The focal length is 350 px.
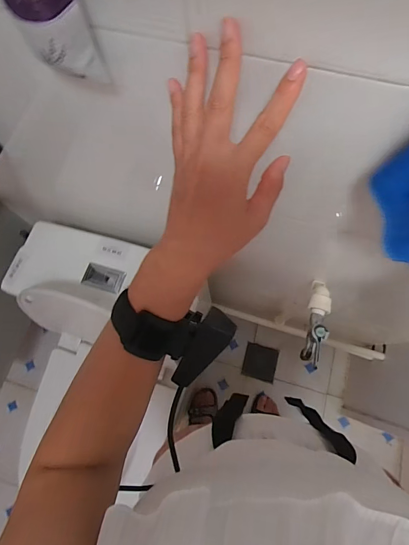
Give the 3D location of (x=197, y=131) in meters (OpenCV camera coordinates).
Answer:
(-0.005, -0.105, 0.248)

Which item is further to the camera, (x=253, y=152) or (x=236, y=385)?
(x=236, y=385)

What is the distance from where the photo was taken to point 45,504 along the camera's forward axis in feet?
0.885

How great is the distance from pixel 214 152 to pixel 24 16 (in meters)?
0.149

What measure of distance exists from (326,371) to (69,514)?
124.0cm

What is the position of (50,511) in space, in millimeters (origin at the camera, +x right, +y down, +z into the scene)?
(-112, 171, 270)

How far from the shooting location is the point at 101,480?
308mm

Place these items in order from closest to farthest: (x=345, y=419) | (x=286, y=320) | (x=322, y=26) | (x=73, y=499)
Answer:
(x=322, y=26), (x=73, y=499), (x=286, y=320), (x=345, y=419)

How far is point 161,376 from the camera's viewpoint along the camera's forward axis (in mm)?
980

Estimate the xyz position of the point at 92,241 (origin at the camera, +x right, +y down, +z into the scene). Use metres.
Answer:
(-0.240, -0.069, 0.741)

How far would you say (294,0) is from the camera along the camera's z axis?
0.209 metres

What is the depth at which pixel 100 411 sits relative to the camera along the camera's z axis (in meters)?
0.298

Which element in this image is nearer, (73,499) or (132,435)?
(73,499)

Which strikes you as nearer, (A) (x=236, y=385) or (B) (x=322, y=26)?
(B) (x=322, y=26)

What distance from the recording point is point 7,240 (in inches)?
36.60

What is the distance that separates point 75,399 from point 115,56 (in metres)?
0.289

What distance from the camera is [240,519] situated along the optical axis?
0.759 ft

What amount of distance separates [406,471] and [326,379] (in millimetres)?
359

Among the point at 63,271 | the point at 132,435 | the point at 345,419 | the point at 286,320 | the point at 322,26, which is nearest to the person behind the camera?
the point at 322,26

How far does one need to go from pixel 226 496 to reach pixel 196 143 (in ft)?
0.795

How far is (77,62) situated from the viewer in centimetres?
24.7

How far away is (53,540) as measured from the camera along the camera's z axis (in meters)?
0.267

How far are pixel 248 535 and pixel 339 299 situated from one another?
3.584ft
